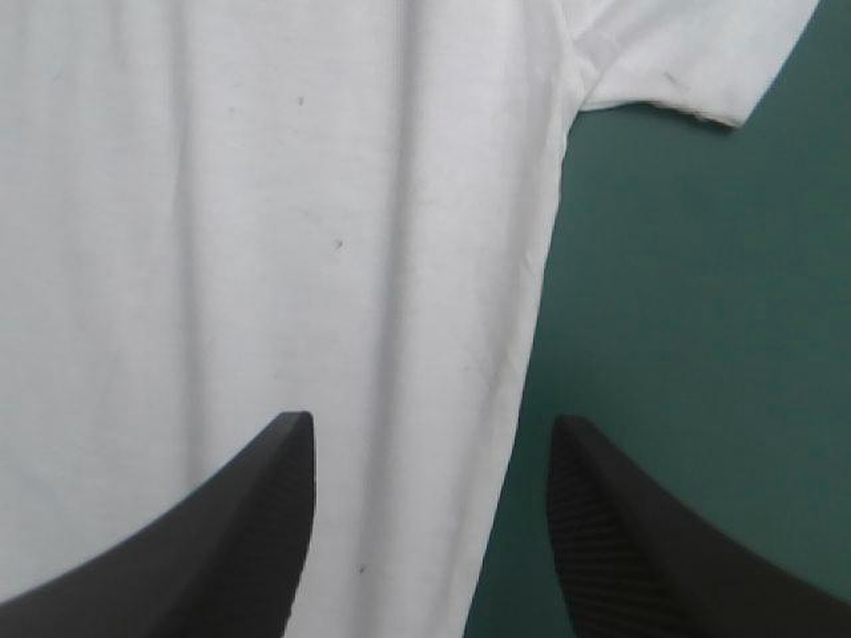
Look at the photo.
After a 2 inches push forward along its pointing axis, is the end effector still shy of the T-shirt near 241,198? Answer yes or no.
yes

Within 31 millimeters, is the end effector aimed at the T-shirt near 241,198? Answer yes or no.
no

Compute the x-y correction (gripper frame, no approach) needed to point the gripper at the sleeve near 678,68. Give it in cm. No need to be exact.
right 9 centimeters and up 6 centimeters

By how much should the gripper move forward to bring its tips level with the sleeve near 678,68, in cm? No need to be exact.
14 centimeters

